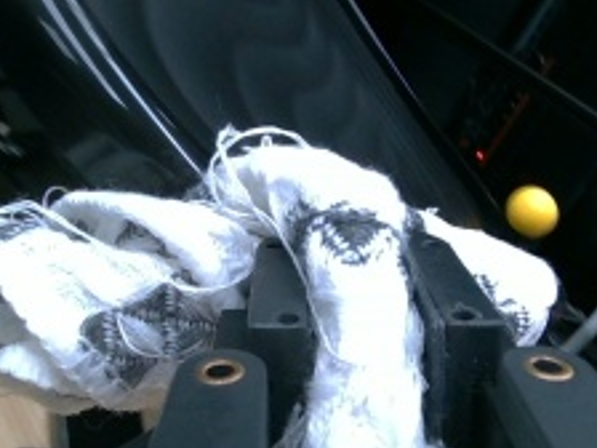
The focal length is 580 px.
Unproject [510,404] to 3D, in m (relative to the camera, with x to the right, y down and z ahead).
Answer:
(0.025, 0.021, 0.068)

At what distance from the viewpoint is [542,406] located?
64mm

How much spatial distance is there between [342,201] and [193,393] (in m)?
0.04

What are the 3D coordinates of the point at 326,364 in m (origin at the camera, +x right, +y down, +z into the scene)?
(0.004, 0.019, 0.078)

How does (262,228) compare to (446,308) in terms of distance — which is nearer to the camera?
(446,308)

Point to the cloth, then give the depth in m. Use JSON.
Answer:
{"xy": [321, 316], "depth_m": 0.082}

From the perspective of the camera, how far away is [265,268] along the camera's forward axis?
0.09 metres

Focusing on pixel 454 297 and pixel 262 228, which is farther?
pixel 262 228

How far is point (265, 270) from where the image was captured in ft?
0.30

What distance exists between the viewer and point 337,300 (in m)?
0.08

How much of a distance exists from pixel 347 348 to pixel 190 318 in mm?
38

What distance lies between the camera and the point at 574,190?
6.106 ft

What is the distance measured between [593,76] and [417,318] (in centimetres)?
179.2

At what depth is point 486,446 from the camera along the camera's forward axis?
0.250 feet

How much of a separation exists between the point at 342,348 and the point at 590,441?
1.24 inches

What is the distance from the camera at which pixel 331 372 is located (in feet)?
0.25

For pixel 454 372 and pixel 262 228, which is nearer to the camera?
pixel 454 372

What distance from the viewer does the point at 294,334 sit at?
3.00 inches
